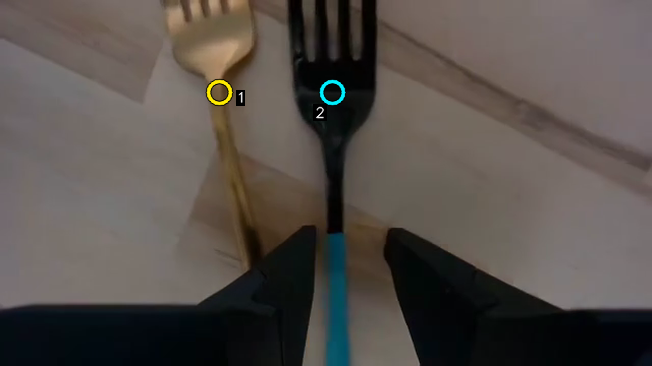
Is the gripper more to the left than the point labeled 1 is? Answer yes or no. no
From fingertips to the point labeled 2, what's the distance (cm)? roughly 4.9 cm
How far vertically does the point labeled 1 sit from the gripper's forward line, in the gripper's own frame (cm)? 4.8 cm up
